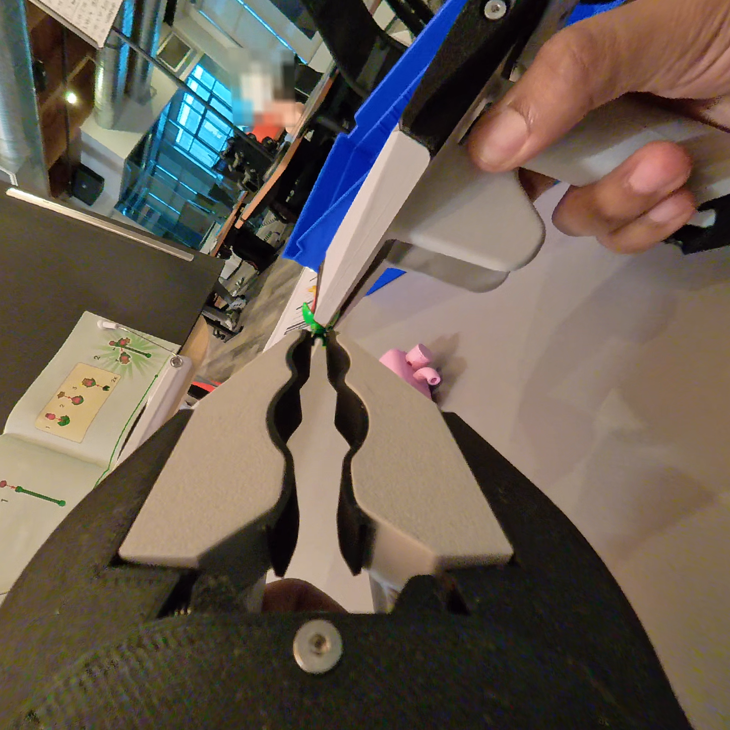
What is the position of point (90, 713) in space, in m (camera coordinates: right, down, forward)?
(-0.030, 0.038, 0.041)

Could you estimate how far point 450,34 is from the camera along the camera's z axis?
117 millimetres

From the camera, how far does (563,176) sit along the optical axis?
0.514 ft

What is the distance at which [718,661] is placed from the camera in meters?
0.13

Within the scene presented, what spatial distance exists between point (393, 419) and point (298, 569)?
263 millimetres

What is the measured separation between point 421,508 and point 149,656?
4.6cm

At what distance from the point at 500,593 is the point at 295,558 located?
0.29 meters

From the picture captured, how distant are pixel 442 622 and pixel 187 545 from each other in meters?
0.04

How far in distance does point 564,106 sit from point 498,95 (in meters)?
0.03

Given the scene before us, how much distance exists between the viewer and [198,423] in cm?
8.7

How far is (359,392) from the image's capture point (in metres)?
0.10

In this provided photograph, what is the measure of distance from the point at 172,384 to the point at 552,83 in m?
0.35

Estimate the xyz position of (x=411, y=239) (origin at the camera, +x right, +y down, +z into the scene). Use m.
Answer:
(0.014, -0.041, 0.138)

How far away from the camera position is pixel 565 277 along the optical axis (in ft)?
0.83

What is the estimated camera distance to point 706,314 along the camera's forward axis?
0.18 meters

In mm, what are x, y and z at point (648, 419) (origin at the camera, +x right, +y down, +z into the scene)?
(114, 23, 178)

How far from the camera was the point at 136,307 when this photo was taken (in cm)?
40.0

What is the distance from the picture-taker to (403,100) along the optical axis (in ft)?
1.50
